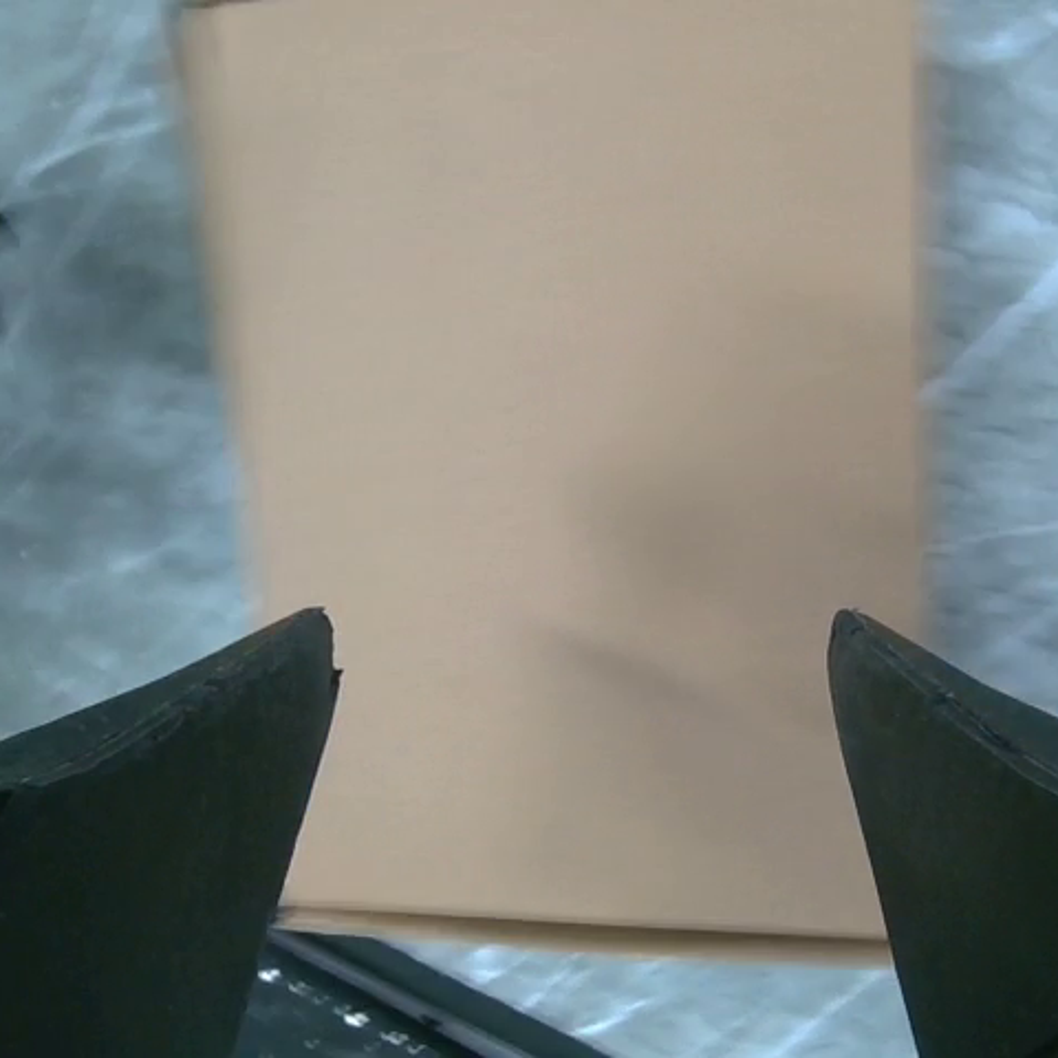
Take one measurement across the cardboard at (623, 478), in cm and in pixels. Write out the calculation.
True span ≈ 17.6 cm
Edges: (247, 478), (918, 478)
Span in the image = 918 - 247 = 671 px
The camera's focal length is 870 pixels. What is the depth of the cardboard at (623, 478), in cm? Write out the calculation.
Distance from the camera = focal length · true span / span in the image = 870 · 17.6 / 671 = 22.8 cm
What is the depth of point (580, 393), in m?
0.22
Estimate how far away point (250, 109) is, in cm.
22.5
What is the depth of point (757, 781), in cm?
22.6
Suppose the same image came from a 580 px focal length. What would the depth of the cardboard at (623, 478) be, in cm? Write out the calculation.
Distance from the camera = focal length · true span / span in the image = 580 · 17.6 / 671 = 15.2 cm
